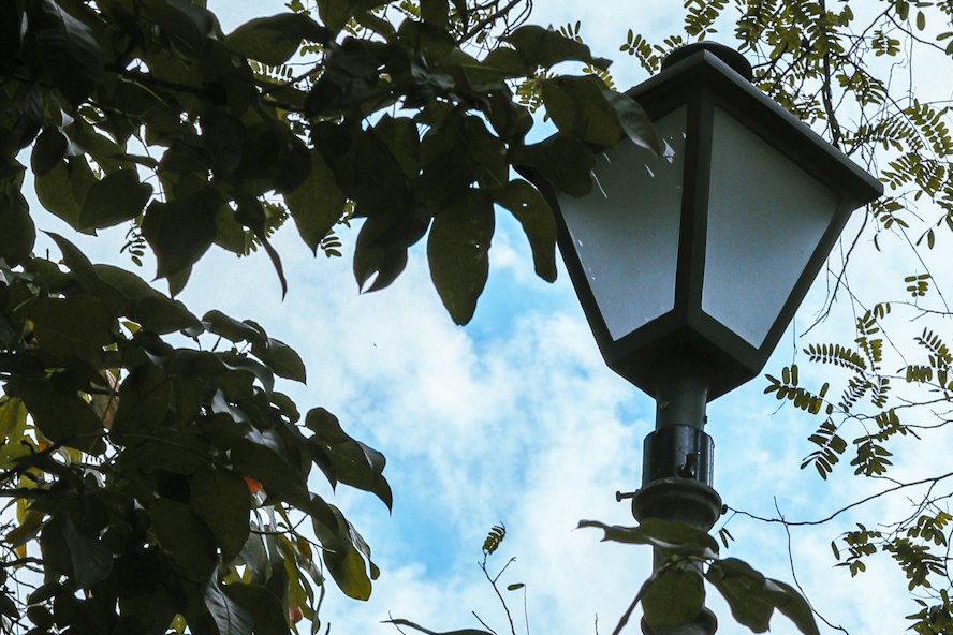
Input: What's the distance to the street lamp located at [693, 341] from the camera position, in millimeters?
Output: 2802 mm
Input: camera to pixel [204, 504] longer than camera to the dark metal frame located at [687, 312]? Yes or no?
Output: No
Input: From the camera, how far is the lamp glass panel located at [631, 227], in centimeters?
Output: 286.3 cm
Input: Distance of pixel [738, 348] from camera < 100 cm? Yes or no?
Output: No
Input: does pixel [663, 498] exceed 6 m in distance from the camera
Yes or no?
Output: No
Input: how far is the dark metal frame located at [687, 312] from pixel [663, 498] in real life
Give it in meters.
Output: 0.228 m
